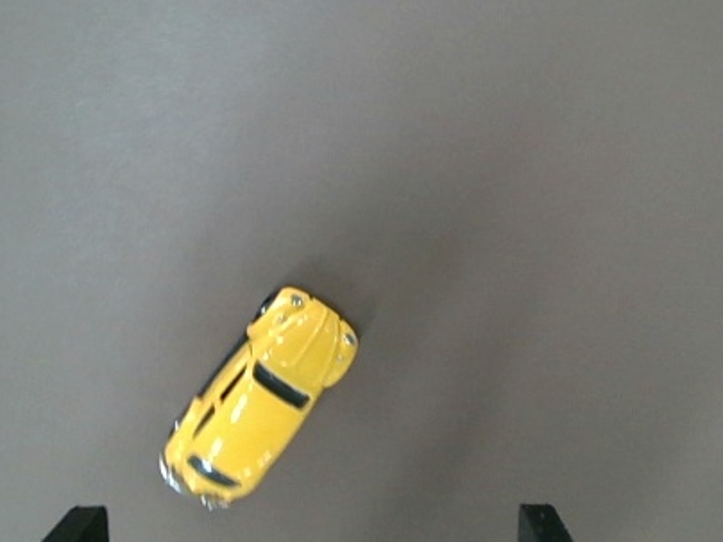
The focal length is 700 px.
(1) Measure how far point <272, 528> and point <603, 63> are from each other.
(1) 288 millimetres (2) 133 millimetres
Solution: (1) 288 millimetres
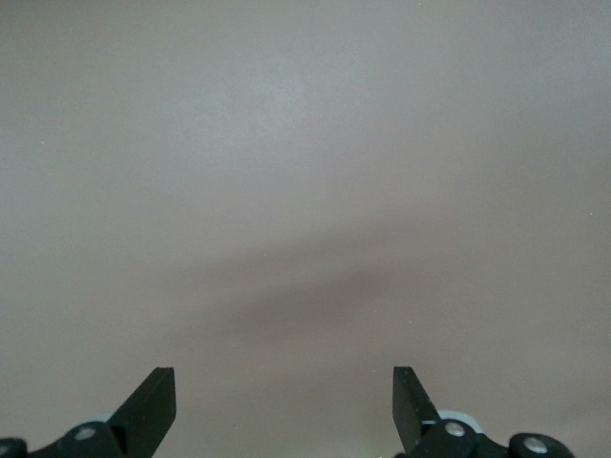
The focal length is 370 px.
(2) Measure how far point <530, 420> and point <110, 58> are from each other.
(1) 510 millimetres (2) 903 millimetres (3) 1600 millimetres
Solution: (2) 903 millimetres
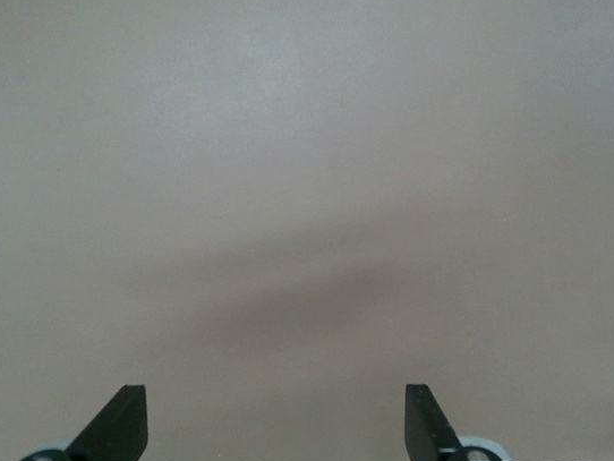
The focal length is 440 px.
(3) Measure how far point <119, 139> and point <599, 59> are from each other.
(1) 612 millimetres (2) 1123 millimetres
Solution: (1) 612 millimetres
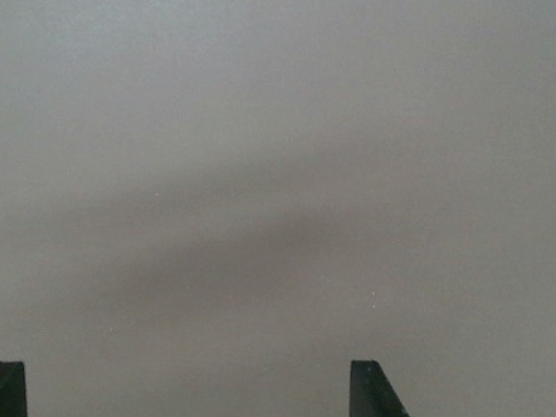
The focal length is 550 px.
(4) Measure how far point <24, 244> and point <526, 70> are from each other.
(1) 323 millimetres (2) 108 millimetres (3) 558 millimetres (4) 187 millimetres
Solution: (3) 558 millimetres
